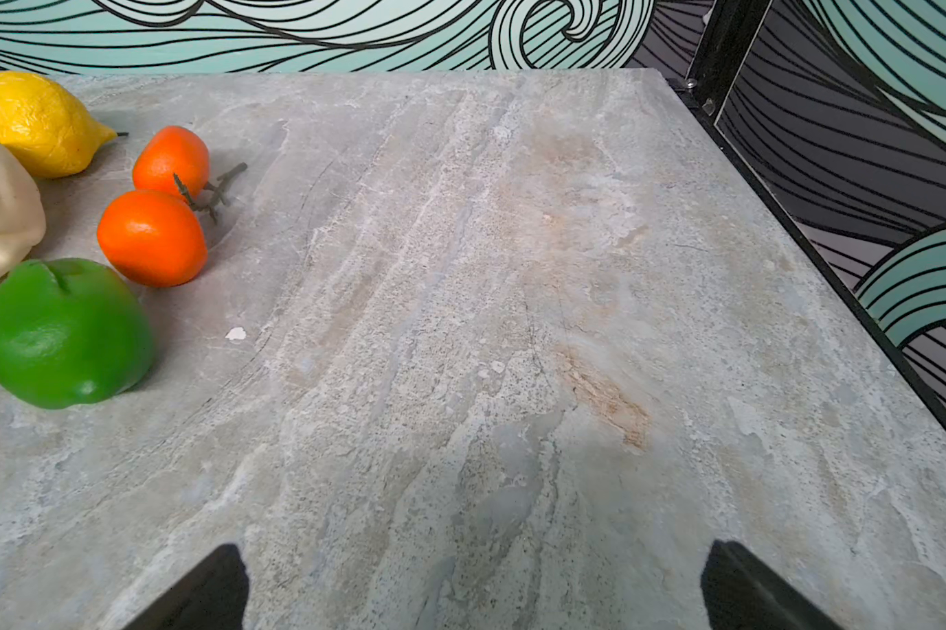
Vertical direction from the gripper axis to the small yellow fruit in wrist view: Up.
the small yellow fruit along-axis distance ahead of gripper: 0.204 metres.
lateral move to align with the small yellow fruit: 0.234 metres left.
